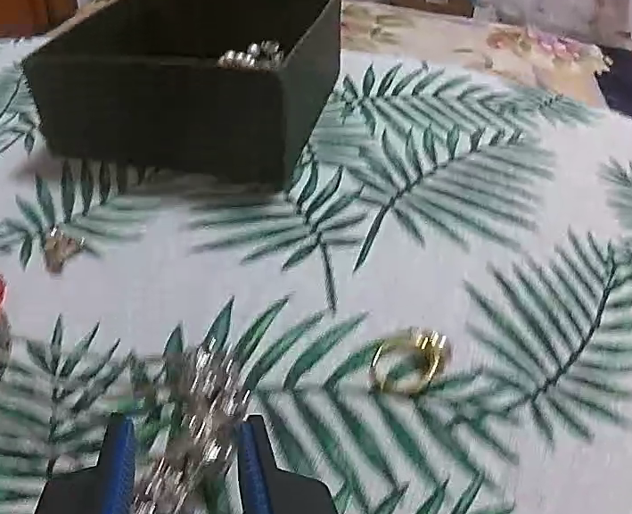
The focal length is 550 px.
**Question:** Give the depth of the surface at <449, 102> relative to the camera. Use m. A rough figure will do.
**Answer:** 0.31 m

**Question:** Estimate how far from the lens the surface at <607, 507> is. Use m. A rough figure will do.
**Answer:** 0.14 m

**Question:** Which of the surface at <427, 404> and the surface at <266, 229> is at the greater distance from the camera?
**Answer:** the surface at <266, 229>

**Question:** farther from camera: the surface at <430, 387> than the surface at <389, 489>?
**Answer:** yes

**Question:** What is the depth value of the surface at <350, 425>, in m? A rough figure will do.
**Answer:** 0.16 m

